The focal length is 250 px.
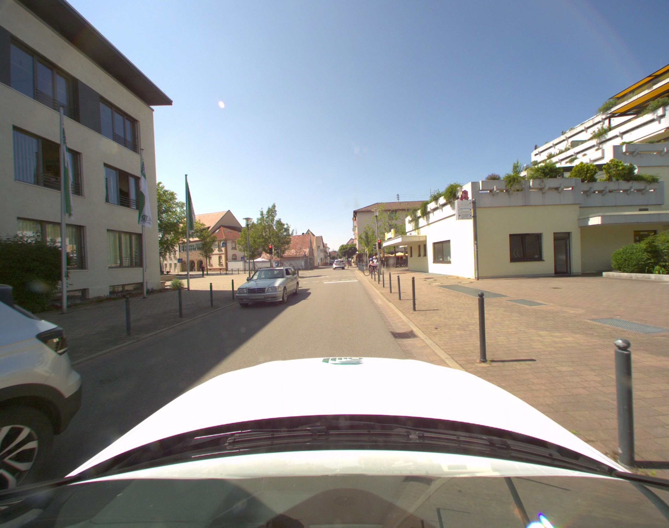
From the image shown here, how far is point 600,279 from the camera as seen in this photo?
11380 millimetres

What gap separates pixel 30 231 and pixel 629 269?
2557cm

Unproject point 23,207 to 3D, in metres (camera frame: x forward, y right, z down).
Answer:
(9.12, -11.50, -1.98)

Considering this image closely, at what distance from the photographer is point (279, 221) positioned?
27234mm

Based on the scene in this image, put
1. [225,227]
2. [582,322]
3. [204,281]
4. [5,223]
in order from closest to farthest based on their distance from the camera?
[582,322]
[5,223]
[204,281]
[225,227]

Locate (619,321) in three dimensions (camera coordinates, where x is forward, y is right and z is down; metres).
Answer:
(4.99, 5.60, 1.16)

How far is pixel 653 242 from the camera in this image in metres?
10.6

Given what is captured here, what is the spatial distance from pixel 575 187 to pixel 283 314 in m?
16.9

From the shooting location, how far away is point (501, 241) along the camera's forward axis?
45.1ft

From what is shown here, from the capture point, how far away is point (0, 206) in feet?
27.8

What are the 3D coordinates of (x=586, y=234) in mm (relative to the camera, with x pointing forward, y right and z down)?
(14861, 14661, -1656)

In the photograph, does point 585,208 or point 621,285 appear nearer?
point 621,285

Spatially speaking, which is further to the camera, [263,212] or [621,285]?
[263,212]

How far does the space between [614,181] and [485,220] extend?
1055 centimetres

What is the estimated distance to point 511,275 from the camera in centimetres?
1377

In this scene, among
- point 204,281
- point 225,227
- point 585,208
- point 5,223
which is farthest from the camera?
point 225,227

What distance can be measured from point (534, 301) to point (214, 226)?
217ft

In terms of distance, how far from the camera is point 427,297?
915 centimetres

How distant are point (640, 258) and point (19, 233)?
25.2 meters

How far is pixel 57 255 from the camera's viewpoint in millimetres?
8893

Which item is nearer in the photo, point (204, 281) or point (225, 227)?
point (204, 281)

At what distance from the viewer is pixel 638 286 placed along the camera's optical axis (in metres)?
8.65

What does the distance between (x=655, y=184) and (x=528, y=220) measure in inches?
335
